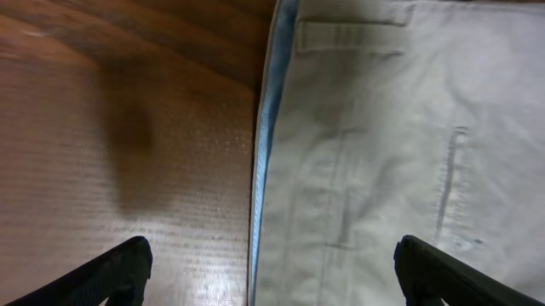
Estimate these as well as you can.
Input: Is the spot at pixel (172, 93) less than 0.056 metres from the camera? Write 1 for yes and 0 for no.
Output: 0
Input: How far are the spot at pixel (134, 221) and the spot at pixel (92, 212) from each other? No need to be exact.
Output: I'd say 0.02 metres.
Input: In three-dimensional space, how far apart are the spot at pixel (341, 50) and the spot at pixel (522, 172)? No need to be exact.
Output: Somewhere around 0.16 metres.
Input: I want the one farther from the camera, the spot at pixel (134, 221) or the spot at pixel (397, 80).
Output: Farther: the spot at pixel (397, 80)
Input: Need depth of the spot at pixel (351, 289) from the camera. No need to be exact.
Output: 0.17 metres or so.
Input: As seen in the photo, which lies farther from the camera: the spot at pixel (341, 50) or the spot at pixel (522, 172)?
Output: It would be the spot at pixel (522, 172).
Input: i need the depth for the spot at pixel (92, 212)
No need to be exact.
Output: 0.13 metres.
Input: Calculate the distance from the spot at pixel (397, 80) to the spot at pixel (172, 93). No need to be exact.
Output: About 0.12 metres.
